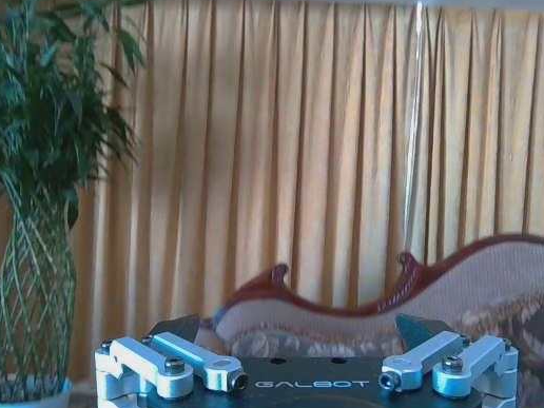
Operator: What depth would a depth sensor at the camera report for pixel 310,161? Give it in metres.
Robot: 2.39 m
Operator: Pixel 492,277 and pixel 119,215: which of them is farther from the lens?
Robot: pixel 119,215
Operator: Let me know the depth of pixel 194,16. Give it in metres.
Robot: 2.44 m
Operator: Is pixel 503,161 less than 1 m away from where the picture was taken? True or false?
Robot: false
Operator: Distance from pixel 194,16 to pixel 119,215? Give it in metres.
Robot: 1.23 m
